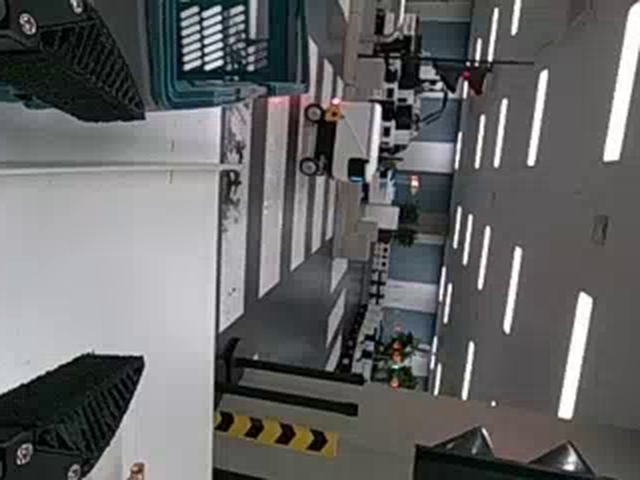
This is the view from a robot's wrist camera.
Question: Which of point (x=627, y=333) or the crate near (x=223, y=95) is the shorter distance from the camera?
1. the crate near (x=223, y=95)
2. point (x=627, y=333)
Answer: 1.

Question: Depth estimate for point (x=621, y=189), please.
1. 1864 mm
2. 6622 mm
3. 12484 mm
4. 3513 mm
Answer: 4.

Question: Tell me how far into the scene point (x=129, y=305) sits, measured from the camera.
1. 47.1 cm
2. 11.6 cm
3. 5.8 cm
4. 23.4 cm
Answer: 1.

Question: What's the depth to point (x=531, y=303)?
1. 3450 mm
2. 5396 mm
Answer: 2.

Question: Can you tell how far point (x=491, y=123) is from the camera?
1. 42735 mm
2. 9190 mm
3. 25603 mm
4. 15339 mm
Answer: 2.

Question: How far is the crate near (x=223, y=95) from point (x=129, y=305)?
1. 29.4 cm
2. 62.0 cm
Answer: 1.

